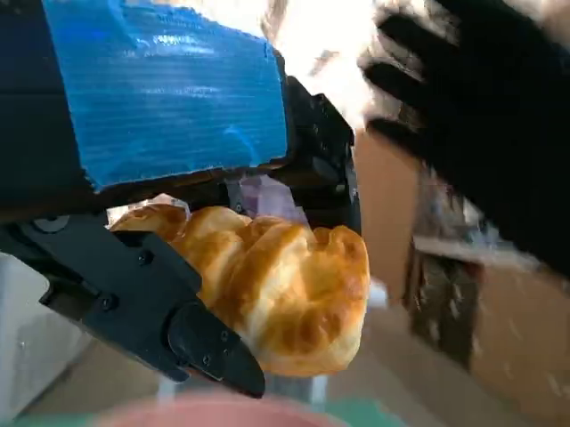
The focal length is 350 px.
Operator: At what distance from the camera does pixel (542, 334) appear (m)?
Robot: 1.84 m.
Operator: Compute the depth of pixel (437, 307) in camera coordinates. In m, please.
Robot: 2.67 m.
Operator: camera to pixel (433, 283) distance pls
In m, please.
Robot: 2.78 m.
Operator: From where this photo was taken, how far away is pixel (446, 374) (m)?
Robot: 2.31 m.
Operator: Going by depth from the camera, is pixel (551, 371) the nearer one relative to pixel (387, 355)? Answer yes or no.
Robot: Yes.
